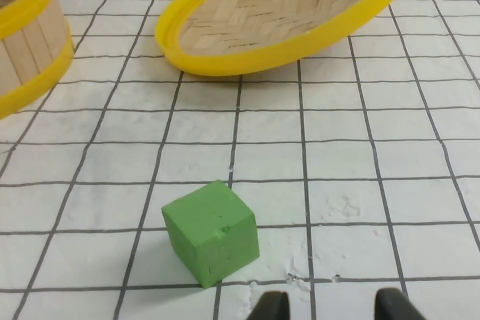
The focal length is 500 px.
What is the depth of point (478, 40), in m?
0.46
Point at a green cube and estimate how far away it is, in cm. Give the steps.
Position in the image: (212, 232)
Endpoints: (189, 193), (237, 270)
Apparent size = sqrt((237 - 189)^2 + (270 - 193)^2) = 91 px
Physical size ≈ 4.7 cm
Depth = focal length * physical size / apparent size = 500 * 4.7 / 91 = 25.8 cm
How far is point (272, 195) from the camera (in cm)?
31.0
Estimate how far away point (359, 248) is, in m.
0.28
